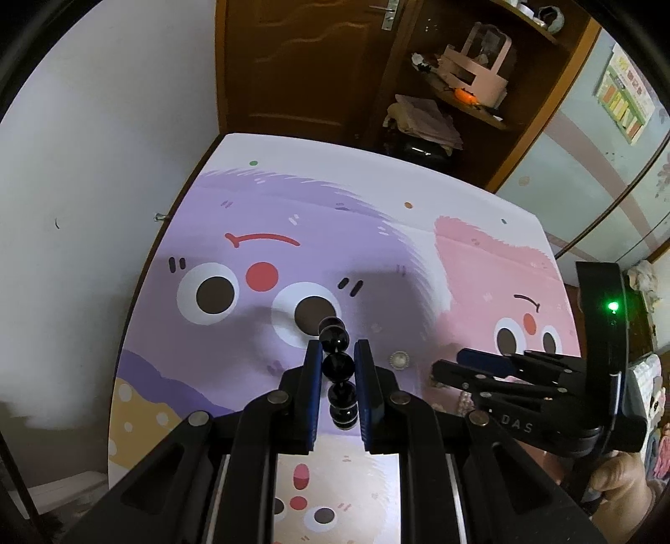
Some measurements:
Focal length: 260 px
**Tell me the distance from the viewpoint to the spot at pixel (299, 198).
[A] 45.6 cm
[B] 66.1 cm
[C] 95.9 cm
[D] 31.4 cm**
D

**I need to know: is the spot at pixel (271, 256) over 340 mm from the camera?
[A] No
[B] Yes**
A

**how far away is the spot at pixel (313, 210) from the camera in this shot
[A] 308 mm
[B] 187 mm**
A

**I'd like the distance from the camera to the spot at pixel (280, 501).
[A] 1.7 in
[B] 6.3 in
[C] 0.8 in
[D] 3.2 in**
B

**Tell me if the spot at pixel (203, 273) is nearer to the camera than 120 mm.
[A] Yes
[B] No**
B

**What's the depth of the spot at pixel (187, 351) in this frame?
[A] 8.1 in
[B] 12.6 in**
A

